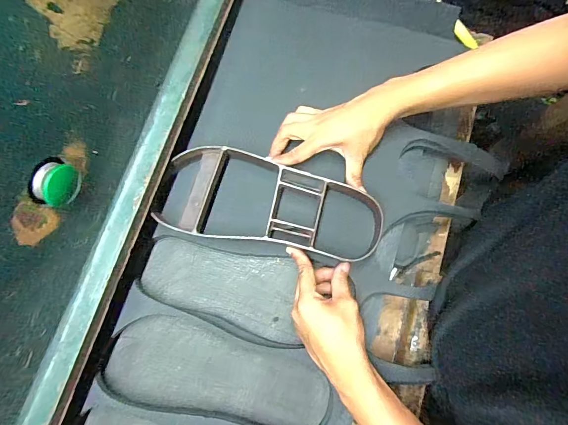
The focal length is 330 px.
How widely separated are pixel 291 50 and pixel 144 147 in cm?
32.7

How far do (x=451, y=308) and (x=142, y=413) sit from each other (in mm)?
393

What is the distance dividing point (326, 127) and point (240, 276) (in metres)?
0.23

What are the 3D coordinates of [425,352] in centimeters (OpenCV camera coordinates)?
(19.7, 19.5, 45.7)

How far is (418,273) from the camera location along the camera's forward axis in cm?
51.6

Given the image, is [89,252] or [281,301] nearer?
[89,252]

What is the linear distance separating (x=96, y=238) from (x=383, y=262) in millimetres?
355

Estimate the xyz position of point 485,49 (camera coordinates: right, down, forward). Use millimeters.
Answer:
(238, -193, 389)

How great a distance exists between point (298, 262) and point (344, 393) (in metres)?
0.15

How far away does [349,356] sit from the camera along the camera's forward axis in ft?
1.20

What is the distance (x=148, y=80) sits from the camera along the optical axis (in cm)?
37.4

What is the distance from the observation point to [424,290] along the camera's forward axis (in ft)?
1.39

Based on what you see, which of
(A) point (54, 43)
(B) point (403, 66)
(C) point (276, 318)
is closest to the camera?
(A) point (54, 43)

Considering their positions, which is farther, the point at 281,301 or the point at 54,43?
the point at 281,301

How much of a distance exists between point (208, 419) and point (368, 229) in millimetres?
313

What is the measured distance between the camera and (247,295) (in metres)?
0.46

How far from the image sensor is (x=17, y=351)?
304mm

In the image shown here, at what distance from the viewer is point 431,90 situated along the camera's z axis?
0.40 m

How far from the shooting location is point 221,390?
43.2cm

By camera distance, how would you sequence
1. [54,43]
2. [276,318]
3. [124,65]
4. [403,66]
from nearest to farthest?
[54,43]
[124,65]
[276,318]
[403,66]

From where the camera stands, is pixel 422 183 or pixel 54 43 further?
pixel 422 183

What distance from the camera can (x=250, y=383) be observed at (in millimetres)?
435

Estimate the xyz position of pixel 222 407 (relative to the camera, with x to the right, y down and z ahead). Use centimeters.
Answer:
(-7.9, 25.3, 42.7)
